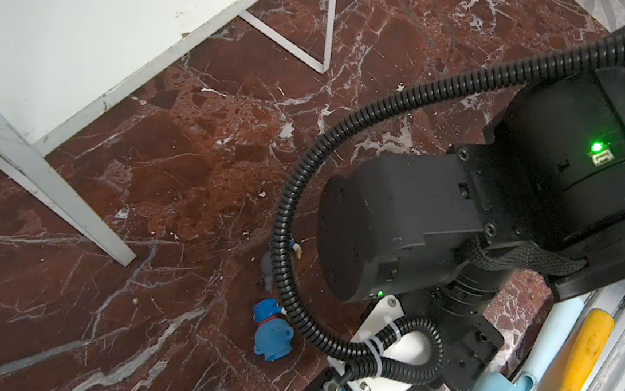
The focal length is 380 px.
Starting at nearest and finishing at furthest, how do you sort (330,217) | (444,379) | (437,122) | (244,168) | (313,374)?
(330,217), (444,379), (313,374), (244,168), (437,122)

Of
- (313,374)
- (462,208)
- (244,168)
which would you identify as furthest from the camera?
(244,168)

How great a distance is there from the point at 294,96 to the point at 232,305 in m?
0.233

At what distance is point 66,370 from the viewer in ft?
1.146

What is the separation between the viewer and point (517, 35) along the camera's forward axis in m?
0.548

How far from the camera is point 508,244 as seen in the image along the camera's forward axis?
0.159 meters

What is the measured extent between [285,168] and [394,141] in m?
0.133

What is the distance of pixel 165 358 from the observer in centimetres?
35.3

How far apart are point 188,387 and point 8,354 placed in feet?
0.441

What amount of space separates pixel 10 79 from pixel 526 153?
28.4 centimetres

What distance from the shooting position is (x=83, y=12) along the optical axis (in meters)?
0.285

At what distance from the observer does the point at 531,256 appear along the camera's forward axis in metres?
0.162

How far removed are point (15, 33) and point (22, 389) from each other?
240 millimetres

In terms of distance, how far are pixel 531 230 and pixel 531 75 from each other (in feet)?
0.216

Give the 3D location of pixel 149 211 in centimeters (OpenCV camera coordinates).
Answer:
(-14.7, 1.5, 40.7)

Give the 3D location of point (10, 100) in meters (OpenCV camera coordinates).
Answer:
(-0.160, -0.049, 0.254)

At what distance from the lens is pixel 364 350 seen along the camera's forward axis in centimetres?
21.3

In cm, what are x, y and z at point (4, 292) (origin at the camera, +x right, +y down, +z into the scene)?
(-24.1, 7.4, 37.5)

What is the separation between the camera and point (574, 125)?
139 mm

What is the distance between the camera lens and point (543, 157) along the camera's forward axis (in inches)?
5.93

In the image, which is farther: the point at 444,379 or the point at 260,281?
the point at 260,281

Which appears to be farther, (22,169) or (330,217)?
(22,169)

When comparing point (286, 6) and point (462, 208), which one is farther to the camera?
point (286, 6)
